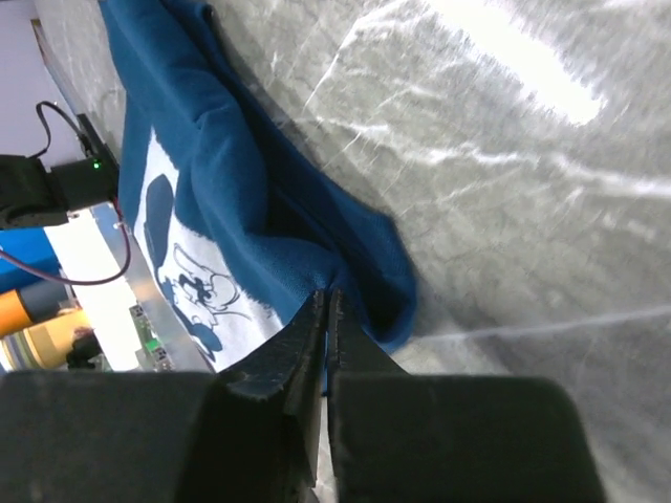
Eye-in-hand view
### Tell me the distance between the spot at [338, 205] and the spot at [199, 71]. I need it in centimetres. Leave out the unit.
8.8

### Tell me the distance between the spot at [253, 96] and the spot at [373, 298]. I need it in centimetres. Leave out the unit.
11.0

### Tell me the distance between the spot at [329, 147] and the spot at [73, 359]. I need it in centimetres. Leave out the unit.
287.0

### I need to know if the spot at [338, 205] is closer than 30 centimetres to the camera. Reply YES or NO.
YES

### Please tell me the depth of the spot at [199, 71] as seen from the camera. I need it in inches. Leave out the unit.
7.2

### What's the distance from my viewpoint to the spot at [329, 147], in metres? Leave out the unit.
0.163

